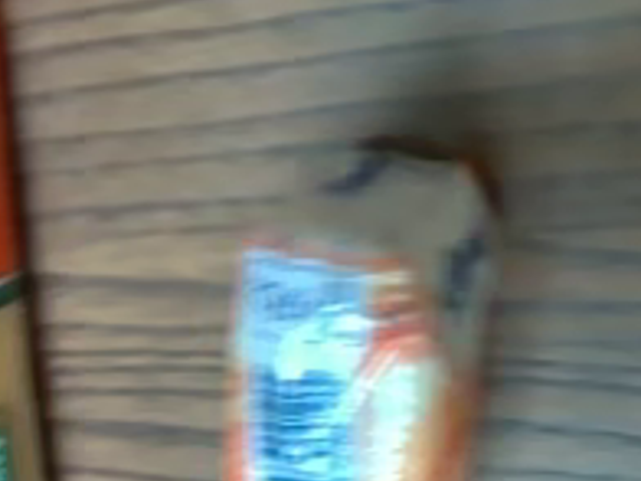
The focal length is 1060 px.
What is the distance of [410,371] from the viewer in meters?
0.14

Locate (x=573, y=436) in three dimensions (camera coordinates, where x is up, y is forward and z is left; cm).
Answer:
(-3.6, 19.2, -4.7)

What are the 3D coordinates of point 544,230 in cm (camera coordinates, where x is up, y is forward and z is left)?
(0.2, 18.4, -4.0)

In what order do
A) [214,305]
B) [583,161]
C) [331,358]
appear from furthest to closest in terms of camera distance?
[214,305]
[583,161]
[331,358]

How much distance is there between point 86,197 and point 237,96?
0.04 m

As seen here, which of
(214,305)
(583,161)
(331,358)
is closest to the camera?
(331,358)

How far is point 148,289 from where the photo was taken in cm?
21.2

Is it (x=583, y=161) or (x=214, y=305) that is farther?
(x=214, y=305)

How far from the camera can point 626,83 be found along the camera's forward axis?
17.3 centimetres

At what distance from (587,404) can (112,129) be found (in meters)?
0.10

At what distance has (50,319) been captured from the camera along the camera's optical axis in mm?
221

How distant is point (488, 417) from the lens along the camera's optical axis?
197 millimetres

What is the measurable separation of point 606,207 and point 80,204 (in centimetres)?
10.0

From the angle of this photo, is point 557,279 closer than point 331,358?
No

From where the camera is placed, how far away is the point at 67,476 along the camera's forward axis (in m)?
0.23

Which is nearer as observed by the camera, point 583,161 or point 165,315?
point 583,161

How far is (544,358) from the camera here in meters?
0.19

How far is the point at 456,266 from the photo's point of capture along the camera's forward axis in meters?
0.16

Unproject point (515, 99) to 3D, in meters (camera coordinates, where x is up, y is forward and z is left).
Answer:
(0.024, 0.179, -0.034)

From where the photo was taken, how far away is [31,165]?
21.3cm

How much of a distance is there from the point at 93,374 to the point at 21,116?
52 millimetres

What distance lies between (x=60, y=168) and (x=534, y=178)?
0.297 ft
